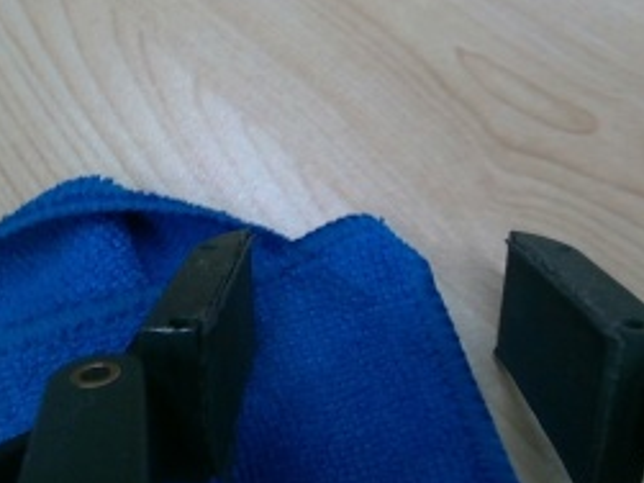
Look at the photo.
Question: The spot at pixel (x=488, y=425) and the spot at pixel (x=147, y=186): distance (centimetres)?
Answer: 8.5

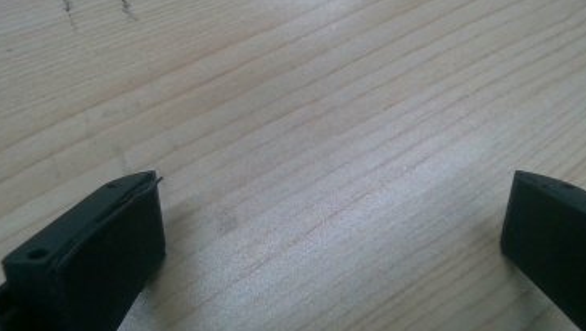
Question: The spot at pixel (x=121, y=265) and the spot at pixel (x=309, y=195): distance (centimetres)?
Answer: 5.3

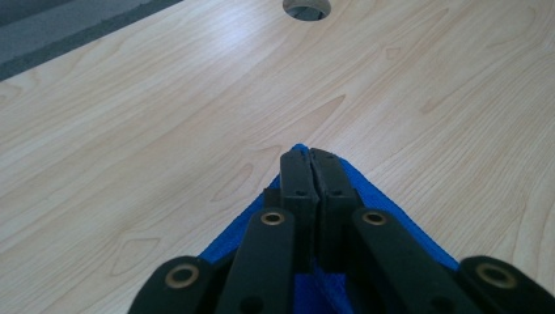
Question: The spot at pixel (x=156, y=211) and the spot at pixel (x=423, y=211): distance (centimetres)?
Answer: 17.2

